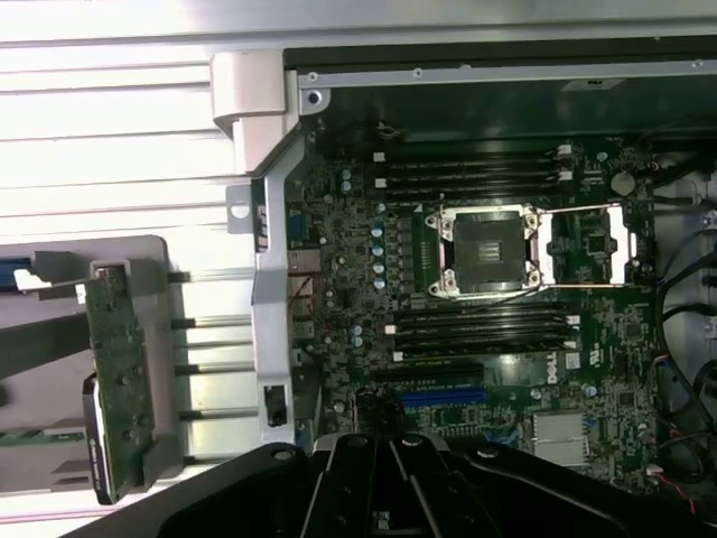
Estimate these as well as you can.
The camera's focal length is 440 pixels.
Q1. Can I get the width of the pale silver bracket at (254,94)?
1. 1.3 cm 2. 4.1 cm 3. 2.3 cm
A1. 2

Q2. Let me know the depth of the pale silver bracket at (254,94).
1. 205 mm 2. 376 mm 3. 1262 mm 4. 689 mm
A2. 1

